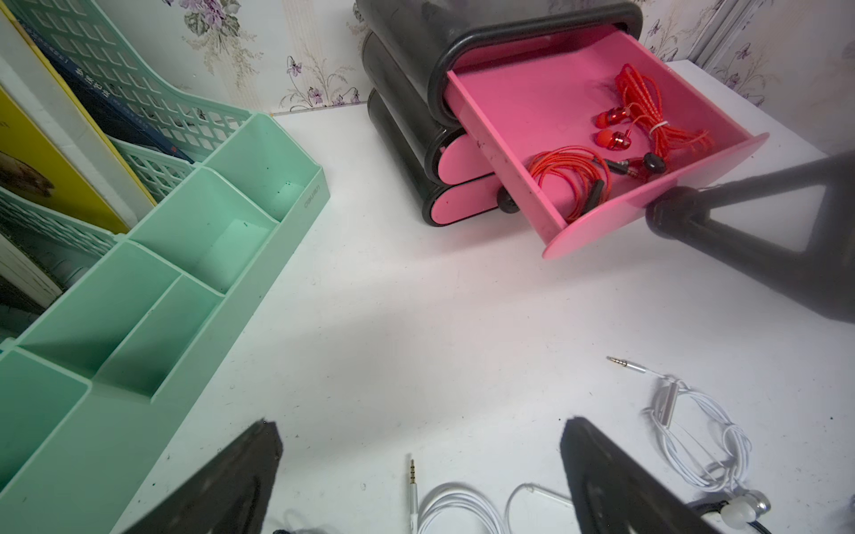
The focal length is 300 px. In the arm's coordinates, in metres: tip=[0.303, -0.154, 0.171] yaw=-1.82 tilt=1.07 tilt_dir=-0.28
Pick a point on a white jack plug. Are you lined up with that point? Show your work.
White jack plug: pixel (412, 476)
Going straight down, the gripper lands at: (411, 461)
Error right in the image ≈ 0.000 m
Error up in the image ≈ -0.008 m
Image right, in the arm's axes = (cos(yaw), sin(yaw)) = (cos(-1.82), sin(-1.82)) = (-0.247, -0.969)
Image up, in the arm's axes = (-sin(yaw), cos(yaw)) = (0.969, -0.247)
Move = error right × image right + error up × image up = 0.000 × (-0.247, -0.969) + (-0.008) × (0.969, -0.247) = (-0.008, 0.002) m
Goal = tip + move = (0.303, -0.154) + (-0.008, 0.002) = (0.295, -0.152) m
Distance to move = √((-0.008)² + 0.002²) = 0.008 m
Lined up (within 0.02 m)? 0.008 < 0.02, so yes
